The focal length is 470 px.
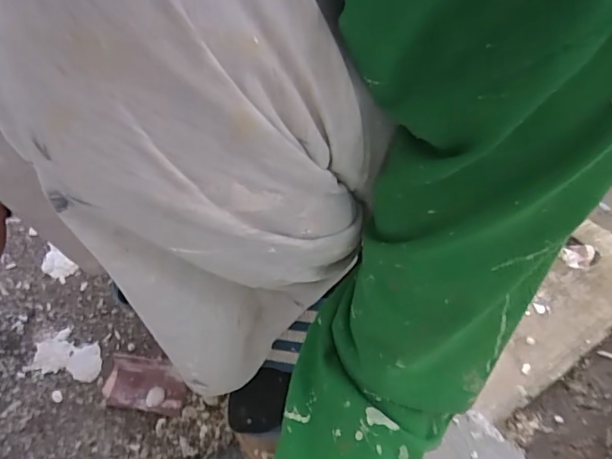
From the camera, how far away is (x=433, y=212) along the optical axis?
0.210 meters

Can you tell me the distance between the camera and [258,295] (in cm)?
37.6

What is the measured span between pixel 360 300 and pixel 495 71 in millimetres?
159

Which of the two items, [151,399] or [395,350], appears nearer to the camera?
[395,350]

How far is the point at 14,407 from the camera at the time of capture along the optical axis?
0.708m

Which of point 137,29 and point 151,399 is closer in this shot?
point 137,29

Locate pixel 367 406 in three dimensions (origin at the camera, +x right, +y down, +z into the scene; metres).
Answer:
(0.038, 0.110, 0.297)

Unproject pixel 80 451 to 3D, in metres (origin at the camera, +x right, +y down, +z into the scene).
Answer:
(-0.328, 0.323, 0.667)

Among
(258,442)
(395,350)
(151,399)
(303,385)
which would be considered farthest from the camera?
(151,399)

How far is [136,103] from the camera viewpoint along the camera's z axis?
0.132m

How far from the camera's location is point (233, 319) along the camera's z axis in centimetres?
34.3

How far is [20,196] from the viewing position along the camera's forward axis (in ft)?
1.347

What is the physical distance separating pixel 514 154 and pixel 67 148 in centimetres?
15.2

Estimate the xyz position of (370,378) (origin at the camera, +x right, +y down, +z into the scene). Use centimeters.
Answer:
(3.9, 9.0, 28.9)

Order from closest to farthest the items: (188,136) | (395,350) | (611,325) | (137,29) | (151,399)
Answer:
(137,29), (188,136), (395,350), (151,399), (611,325)

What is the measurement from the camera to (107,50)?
12.1cm

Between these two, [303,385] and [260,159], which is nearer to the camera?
[260,159]

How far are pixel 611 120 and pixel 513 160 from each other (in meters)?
0.031

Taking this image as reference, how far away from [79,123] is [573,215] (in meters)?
0.191

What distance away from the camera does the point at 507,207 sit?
183mm

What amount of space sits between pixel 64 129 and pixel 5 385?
2.562ft

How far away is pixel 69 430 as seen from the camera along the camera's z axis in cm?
68.6

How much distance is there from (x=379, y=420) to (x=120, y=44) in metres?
0.258
